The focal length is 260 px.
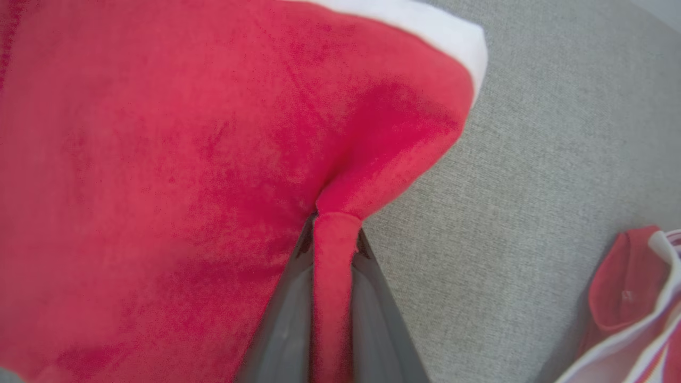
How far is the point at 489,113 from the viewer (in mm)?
141

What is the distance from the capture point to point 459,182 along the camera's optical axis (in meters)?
0.136

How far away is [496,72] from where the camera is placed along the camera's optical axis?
14.5cm

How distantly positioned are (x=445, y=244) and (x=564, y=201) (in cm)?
7.7

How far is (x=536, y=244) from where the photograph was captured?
13.9 centimetres

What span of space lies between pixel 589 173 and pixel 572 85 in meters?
0.055

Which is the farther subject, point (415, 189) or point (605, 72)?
point (605, 72)

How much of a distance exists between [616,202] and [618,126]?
0.050 meters

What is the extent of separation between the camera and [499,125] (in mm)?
141

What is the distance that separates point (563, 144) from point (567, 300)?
0.088 m

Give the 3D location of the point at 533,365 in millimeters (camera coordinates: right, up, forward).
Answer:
(104, -82, 136)

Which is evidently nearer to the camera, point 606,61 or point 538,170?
point 538,170

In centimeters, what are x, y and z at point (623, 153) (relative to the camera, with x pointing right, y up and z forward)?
(17.6, 3.7, 15.4)

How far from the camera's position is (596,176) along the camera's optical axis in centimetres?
14.8

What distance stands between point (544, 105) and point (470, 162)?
62mm

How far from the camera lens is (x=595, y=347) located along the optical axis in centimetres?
12.3

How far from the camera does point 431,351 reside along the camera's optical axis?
130mm

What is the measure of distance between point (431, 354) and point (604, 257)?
0.384 feet

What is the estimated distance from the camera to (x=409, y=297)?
12.9 cm

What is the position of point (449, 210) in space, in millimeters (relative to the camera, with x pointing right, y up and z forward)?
(56, 1, 134)
